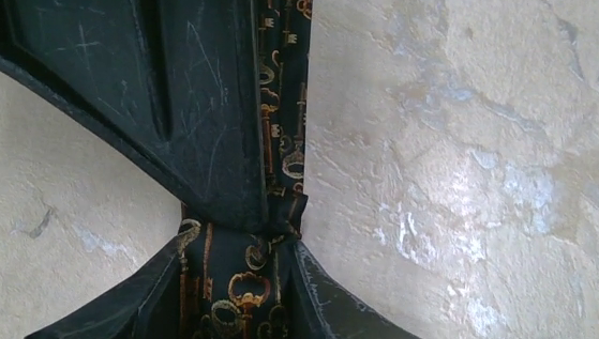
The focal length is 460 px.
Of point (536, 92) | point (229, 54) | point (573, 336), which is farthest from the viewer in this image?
point (536, 92)

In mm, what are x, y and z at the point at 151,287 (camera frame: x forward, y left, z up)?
(98, 32, -26)

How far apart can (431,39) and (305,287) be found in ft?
0.393

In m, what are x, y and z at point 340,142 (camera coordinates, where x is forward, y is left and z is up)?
(0.168, -0.014, 0.010)

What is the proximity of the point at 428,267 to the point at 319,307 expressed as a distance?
0.075m

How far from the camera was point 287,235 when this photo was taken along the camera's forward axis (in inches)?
5.42

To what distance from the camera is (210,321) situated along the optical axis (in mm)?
121

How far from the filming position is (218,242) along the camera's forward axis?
0.126m

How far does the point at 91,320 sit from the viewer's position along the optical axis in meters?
0.079

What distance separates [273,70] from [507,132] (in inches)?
3.38

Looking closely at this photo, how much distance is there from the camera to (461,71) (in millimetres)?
177

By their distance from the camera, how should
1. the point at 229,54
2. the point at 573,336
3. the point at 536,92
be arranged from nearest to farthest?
the point at 229,54 < the point at 573,336 < the point at 536,92

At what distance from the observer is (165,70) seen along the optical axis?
0.102 metres

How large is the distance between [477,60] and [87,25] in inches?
5.47

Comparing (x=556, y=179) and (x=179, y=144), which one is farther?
(x=556, y=179)

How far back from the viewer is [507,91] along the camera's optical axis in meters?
0.175

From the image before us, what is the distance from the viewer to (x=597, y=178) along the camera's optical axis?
0.541ft

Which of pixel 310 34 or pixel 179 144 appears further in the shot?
pixel 310 34

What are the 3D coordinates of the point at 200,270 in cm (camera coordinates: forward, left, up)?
(12.3, 2.7, -2.7)

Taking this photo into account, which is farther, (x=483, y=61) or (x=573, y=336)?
(x=483, y=61)

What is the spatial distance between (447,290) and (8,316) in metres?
0.146

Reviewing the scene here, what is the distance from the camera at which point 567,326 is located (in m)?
0.150

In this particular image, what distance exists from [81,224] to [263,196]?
7.7 centimetres
